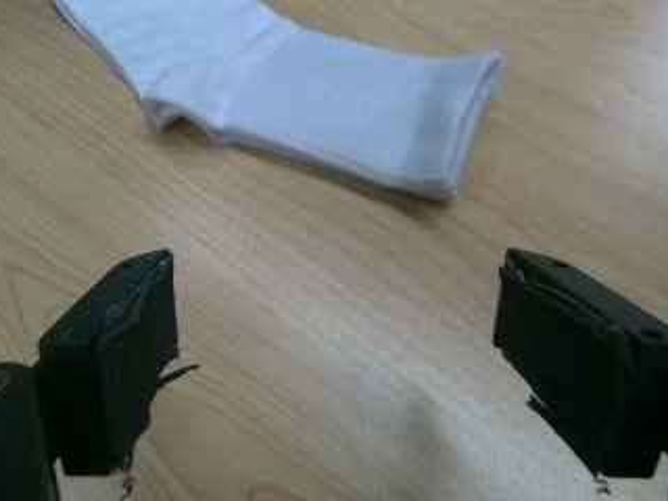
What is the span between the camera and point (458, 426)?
14.4cm

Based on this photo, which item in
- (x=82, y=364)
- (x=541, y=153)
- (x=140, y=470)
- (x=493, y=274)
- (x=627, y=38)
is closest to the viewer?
(x=82, y=364)

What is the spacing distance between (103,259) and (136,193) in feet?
0.109

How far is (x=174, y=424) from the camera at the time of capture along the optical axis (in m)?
0.143

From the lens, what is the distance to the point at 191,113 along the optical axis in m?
0.190

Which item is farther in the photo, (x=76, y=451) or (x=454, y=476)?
(x=454, y=476)

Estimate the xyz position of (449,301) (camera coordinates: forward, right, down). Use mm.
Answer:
(164, 41, 18)

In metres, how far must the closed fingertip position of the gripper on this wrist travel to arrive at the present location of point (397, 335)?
0.055

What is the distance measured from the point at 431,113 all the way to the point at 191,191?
10.4 cm

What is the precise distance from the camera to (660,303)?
16.4 cm

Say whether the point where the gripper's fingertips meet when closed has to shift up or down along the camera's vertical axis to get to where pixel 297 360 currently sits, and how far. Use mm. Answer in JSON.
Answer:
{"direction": "down", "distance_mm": 31}

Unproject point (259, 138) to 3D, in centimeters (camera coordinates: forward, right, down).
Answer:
(19.3, -3.2, -4.8)

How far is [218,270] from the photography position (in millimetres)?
171

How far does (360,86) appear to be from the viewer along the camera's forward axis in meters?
0.205

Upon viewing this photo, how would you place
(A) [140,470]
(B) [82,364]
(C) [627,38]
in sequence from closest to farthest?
(B) [82,364] < (A) [140,470] < (C) [627,38]

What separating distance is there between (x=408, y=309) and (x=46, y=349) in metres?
0.122

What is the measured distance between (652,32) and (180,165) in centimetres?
23.8

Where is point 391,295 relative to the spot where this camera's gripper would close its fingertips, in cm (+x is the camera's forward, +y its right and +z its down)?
(5.3, 2.1, 1.0)

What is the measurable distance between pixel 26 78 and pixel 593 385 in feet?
0.915

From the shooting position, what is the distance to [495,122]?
0.206m

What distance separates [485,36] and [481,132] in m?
0.067

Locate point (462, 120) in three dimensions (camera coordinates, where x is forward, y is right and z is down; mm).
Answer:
(179, 49, -50)

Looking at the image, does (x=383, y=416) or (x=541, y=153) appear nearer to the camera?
(x=383, y=416)

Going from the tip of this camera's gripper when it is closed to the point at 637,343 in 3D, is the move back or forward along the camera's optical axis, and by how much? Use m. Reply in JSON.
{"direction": "back", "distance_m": 0.045}

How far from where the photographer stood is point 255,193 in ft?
0.617

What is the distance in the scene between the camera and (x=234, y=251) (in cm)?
17.5

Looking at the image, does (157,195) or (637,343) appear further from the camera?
(157,195)
